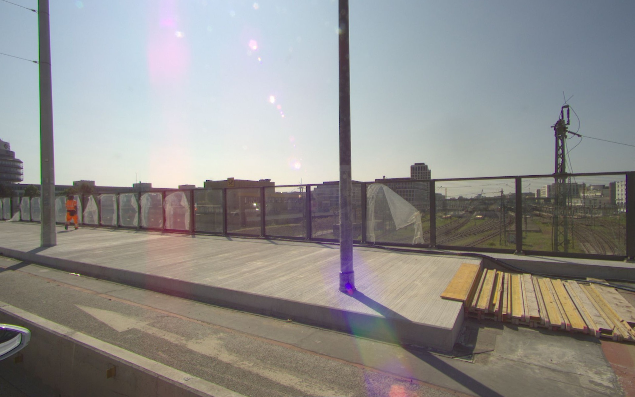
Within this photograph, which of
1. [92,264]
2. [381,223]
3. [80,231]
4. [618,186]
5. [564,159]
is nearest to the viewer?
[618,186]

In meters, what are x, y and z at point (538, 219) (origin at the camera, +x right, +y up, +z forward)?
(5.19, -0.33, 7.64)

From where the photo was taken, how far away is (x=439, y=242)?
8720 mm

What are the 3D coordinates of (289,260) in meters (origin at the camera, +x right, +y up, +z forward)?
(-0.65, -1.25, 7.55)

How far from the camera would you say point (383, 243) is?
9.51 m

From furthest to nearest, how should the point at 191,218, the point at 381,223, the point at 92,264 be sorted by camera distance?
the point at 191,218 > the point at 381,223 > the point at 92,264

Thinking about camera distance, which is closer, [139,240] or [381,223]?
[381,223]

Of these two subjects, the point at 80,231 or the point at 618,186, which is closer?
the point at 618,186

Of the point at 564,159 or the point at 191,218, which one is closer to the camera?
the point at 191,218

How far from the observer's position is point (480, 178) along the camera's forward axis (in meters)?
8.21

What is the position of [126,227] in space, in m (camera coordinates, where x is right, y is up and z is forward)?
(-9.95, -1.13, 16.90)

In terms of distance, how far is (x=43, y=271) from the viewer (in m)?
8.06

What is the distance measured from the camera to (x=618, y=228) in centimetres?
682

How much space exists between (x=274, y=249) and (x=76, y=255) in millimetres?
5293

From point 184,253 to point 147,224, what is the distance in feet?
28.4

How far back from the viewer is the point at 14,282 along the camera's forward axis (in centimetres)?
664

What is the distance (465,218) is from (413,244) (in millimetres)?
1516

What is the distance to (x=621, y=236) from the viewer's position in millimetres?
6814

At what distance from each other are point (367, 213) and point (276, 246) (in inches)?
112

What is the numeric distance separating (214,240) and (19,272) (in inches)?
198

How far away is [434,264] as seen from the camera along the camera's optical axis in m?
6.87

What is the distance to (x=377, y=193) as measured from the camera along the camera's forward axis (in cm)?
960

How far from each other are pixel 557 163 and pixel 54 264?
20995mm
